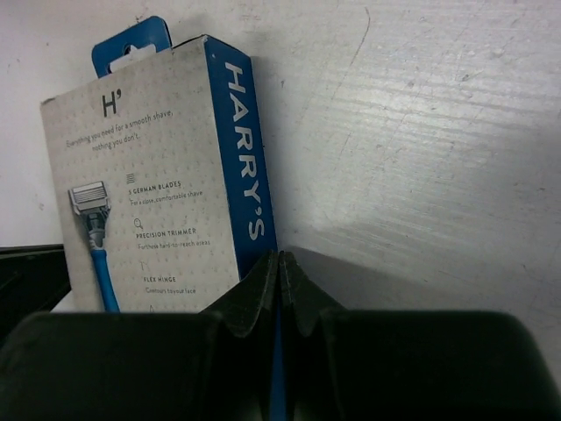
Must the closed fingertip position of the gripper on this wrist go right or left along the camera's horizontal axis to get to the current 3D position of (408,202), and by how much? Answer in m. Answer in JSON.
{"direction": "right", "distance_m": 0.051}

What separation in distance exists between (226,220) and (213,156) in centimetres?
2.5

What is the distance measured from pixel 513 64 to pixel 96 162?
0.552 ft

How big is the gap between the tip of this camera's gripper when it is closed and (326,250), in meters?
0.024

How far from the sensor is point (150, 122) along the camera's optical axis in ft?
0.469

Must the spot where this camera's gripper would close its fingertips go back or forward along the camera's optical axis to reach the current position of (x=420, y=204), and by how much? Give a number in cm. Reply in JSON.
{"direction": "back", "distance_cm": 2.4}

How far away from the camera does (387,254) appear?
0.135 metres

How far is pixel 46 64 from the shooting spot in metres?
0.263

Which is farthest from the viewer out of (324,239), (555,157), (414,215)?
(324,239)

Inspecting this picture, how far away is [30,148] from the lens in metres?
0.296

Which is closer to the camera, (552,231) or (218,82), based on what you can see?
(552,231)

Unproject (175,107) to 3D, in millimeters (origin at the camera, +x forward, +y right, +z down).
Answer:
(136, -41, -40)

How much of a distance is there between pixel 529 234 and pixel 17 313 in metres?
0.237

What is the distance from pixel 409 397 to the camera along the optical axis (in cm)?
2.9

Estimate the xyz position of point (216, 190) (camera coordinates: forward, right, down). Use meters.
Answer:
(0.134, -0.024, -0.007)

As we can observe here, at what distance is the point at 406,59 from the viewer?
12.2 cm

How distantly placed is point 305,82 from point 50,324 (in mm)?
133

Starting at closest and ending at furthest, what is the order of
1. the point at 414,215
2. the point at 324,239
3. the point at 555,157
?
the point at 555,157 → the point at 414,215 → the point at 324,239

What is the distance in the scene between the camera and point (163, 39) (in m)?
0.148

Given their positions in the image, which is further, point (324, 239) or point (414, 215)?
point (324, 239)

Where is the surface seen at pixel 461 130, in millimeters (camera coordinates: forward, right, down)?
(115, 62, -27)

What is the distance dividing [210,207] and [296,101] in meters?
0.058

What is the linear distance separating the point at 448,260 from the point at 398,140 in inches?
1.85

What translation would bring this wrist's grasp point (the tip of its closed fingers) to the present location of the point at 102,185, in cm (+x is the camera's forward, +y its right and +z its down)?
(1.1, -7.9, -3.0)

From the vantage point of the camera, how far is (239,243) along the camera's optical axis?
136mm

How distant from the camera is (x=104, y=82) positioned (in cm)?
15.3

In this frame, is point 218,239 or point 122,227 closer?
point 218,239
